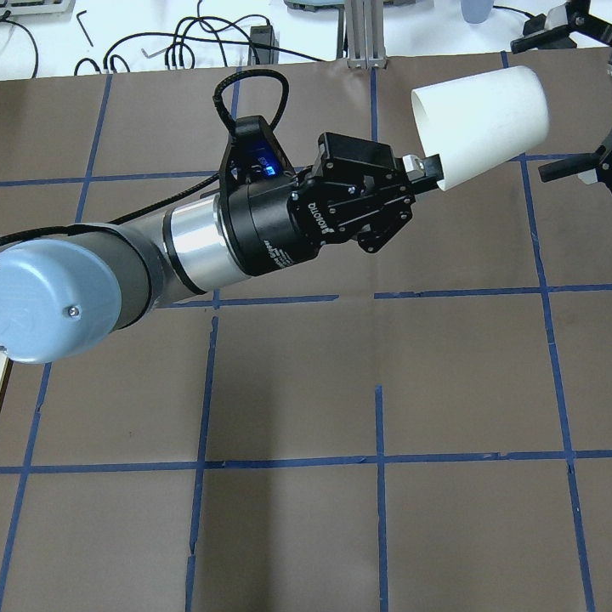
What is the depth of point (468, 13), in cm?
119.0
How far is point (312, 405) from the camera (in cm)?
82.4
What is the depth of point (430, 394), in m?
0.82
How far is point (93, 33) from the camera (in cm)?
125.9
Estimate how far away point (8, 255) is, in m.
0.36
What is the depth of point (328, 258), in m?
0.91
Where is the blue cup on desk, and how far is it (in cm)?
(474, 11), 117.8 cm
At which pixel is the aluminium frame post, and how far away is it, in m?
(365, 19), 0.972 m
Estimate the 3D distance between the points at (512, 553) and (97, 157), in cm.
90.4
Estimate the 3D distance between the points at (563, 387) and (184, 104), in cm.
79.4
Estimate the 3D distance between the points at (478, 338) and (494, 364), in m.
0.04
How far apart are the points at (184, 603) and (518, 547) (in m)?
0.41
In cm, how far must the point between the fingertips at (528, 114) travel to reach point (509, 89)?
2.9
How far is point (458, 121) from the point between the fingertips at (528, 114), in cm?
6.0
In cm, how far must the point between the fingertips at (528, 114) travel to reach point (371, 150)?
11.6
